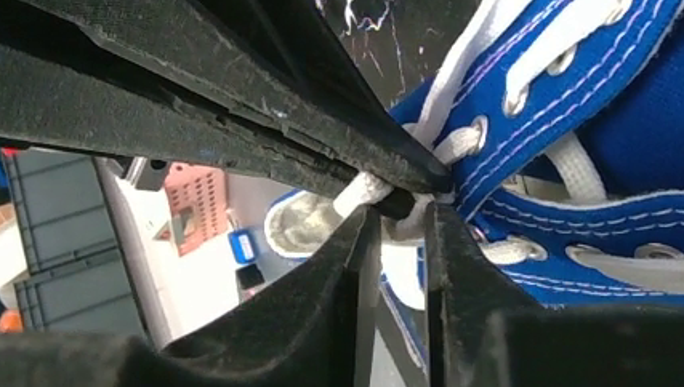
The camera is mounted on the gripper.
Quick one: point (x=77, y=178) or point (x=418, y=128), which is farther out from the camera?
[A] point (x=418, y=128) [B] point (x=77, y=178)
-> [B] point (x=77, y=178)
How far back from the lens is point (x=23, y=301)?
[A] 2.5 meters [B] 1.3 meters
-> [A] 2.5 meters
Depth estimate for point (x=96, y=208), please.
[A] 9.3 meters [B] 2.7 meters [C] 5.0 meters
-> [B] 2.7 meters
